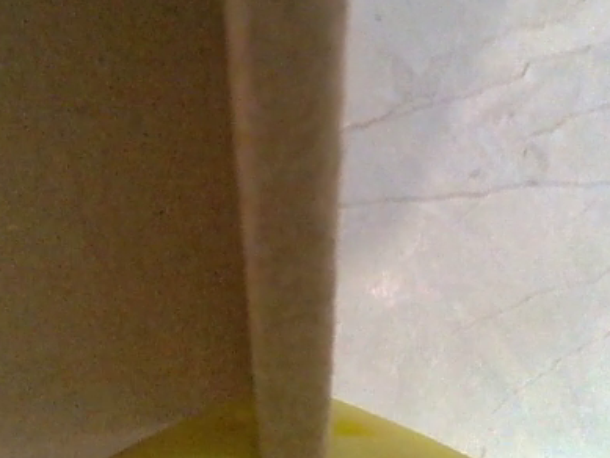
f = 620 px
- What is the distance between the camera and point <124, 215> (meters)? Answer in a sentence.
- The camera sees point <124, 215> at a depth of 0.115 metres.
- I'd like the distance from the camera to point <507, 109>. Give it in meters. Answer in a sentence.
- Judging by eye, point <507, 109> is 0.145 metres from the camera.
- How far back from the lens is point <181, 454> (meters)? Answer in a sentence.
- Point <181, 454> appears at a camera distance of 0.074 metres.
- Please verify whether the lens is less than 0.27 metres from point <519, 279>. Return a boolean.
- True
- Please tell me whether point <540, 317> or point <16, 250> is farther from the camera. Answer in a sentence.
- As for point <540, 317> and point <16, 250>, the farther away is point <540, 317>.
